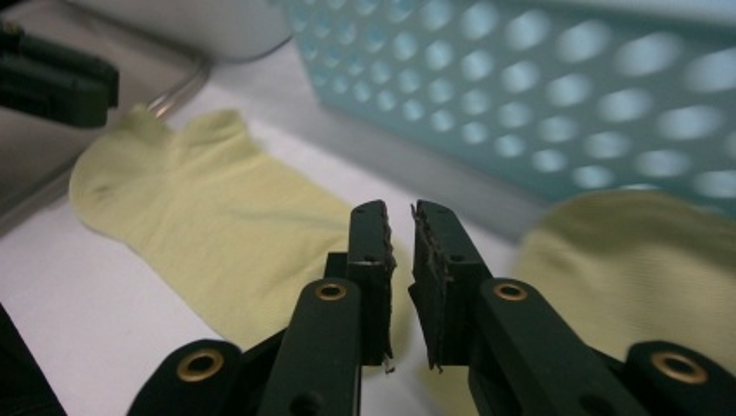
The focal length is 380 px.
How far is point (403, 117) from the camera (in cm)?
17.3
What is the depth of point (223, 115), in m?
0.208
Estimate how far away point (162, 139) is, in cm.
20.7
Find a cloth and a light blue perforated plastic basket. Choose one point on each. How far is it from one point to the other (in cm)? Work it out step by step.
Cloth: at (231, 224), depth ≈ 16.4 cm
Light blue perforated plastic basket: at (573, 96), depth ≈ 11.0 cm
Difference in the image plane ≈ 12.6 cm
Depth difference = 16.4 - 11.0 = 5.4 cm
Distance = √(difference in the image plane² + depth difference²) = √(12.6² + 5.4²) = 13.7 cm
